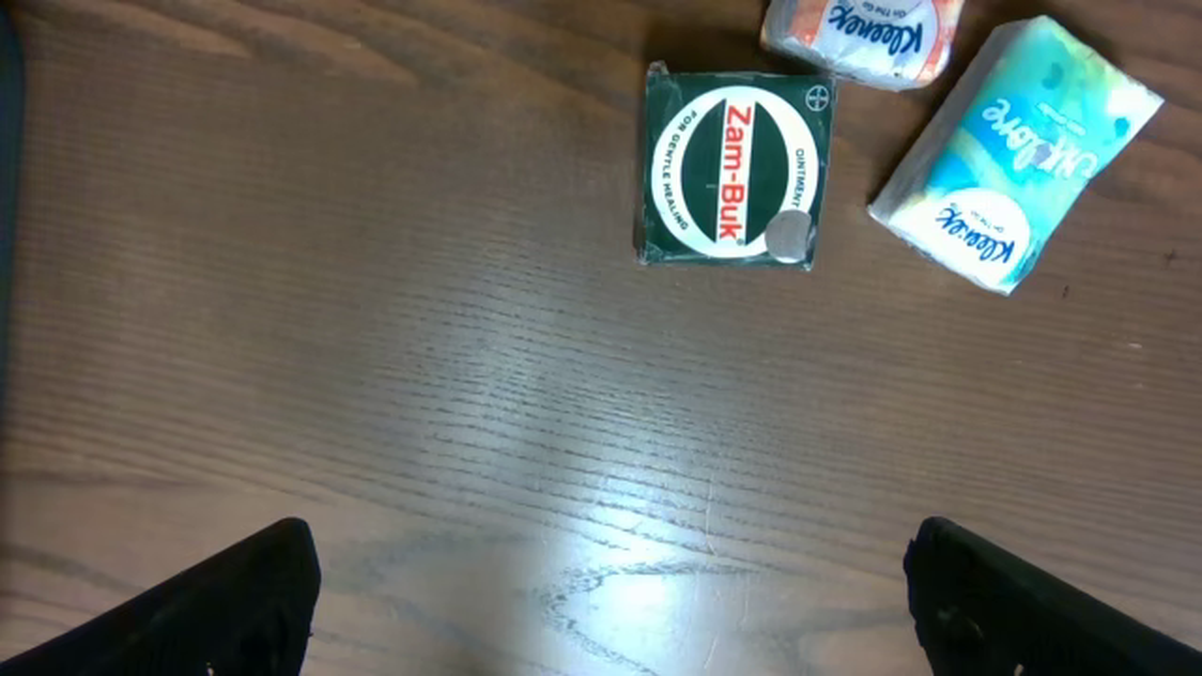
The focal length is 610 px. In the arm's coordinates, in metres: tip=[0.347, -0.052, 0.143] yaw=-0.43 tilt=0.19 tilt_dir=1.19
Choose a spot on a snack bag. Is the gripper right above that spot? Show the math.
Snack bag: pixel (878, 40)
Where the gripper would land: (606, 325)
Gap right in the picture ≈ 0.082 m
Gap up in the picture ≈ 0.099 m
Picture right, in the arm's axes = (cos(yaw), sin(yaw)) = (cos(-0.43), sin(-0.43)) = (0.909, -0.417)
Picture up, in the arm's axes = (-sin(yaw), cos(yaw)) = (0.417, 0.909)
Move = gap right * picture right + gap up * picture up = 0.082 * (0.909, -0.417) + 0.099 * (0.417, 0.909) = (0.116, 0.056) m
Target = tip + move = (0.347, -0.052) + (0.116, 0.056) = (0.463, 0.004) m
Length of the move = sqrt(0.116^2 + 0.056^2) = 0.129 m
Lined up (within 0.02 m)? 0.129 >= 0.02, so no
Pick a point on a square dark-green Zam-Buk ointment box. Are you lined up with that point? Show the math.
Square dark-green Zam-Buk ointment box: pixel (737, 160)
Where the gripper would land: (606, 325)
Gap right in the picture ≈ 0.041 m
Gap up in the picture ≈ 0.063 m
Picture right, in the arm's axes = (cos(yaw), sin(yaw)) = (cos(-0.43), sin(-0.43)) = (0.909, -0.417)
Picture up, in the arm's axes = (-sin(yaw), cos(yaw)) = (0.417, 0.909)
Move = gap right * picture right + gap up * picture up = 0.041 * (0.909, -0.417) + 0.063 * (0.417, 0.909) = (0.064, 0.040) m
Target = tip + move = (0.347, -0.052) + (0.064, 0.040) = (0.411, -0.012) m
Length of the move = sqrt(0.064^2 + 0.040^2) = 0.075 m
Lined up (within 0.02 m)? 0.075 >= 0.02, so no
